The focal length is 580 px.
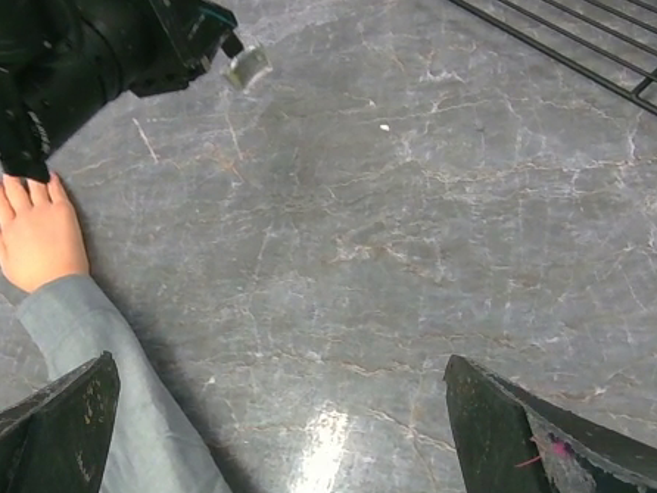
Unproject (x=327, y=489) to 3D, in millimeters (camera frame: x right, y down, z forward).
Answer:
(0, 156, 359)

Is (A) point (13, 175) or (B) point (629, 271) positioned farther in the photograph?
(B) point (629, 271)

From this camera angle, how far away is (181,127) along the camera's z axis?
0.531m

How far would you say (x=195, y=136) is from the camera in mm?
520

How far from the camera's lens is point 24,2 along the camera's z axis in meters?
0.252

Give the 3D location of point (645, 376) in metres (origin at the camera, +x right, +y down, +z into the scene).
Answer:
(0.179, 0.074, 0.332)

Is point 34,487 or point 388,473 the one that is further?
point 388,473

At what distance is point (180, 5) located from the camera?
0.380m

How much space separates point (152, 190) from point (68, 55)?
0.221 m

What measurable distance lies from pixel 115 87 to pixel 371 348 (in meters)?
0.229

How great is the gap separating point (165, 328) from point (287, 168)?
162 mm

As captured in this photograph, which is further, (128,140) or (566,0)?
(128,140)

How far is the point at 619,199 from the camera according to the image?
1.241 ft

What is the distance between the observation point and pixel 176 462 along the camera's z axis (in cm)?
34.6

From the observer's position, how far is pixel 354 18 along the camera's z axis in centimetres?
51.4

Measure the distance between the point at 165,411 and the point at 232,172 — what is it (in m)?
0.210

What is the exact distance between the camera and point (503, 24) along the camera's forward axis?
45.7 cm
